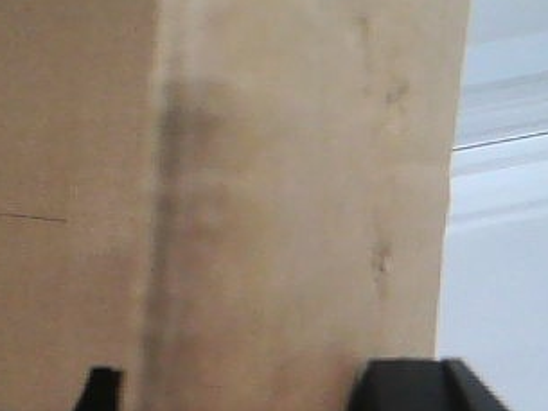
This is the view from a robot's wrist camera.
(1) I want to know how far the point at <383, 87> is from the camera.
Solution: 0.132 metres
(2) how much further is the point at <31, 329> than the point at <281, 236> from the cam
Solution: 0.283 metres
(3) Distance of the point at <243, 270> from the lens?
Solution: 0.076 metres
